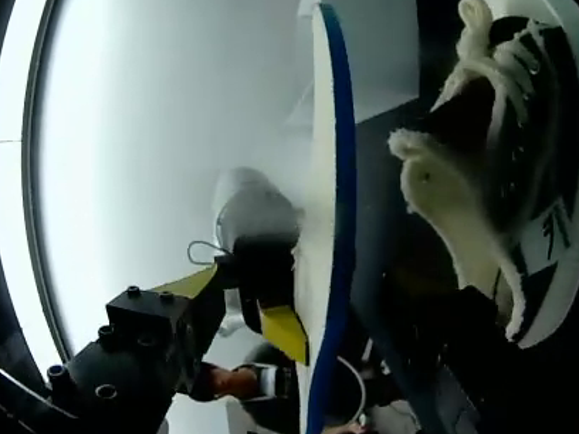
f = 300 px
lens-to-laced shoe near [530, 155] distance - 0.3 feet
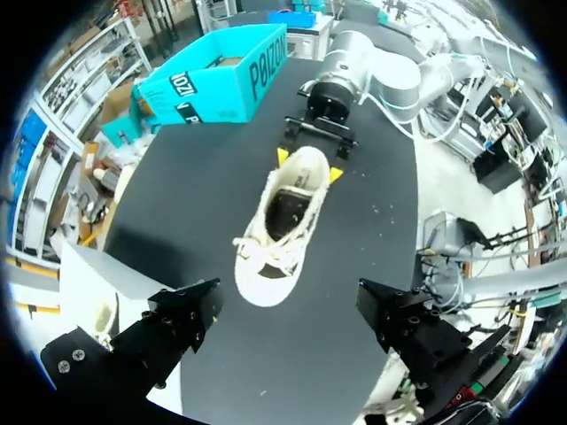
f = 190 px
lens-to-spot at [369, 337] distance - 0.8 feet
